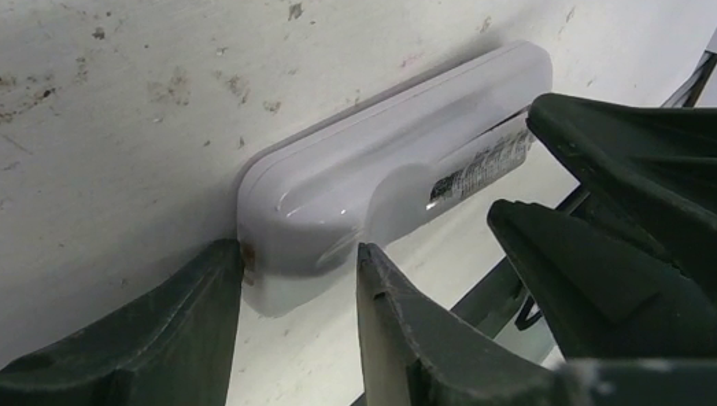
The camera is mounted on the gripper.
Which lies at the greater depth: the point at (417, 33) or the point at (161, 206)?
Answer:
the point at (417, 33)
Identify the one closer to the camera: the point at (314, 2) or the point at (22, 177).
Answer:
the point at (22, 177)
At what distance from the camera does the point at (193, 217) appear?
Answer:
13.3 cm
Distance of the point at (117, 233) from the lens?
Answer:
11.7 cm
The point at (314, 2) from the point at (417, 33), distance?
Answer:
4.8 cm
